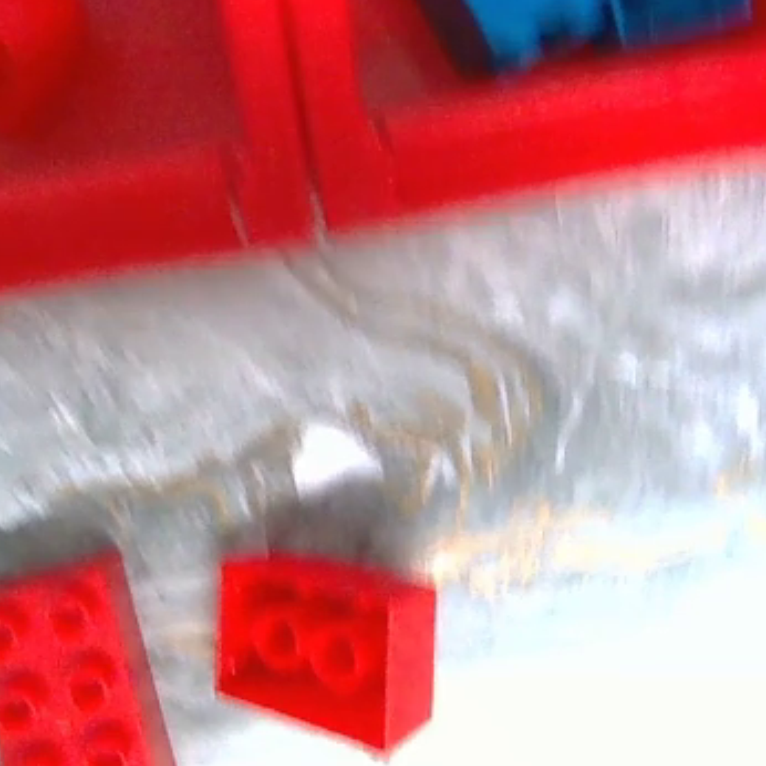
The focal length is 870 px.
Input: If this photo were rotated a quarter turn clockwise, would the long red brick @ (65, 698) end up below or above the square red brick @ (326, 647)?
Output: Above.
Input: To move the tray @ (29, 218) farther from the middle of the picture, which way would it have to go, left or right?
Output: Left.
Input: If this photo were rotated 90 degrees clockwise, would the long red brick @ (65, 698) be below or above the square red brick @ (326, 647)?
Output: Above.
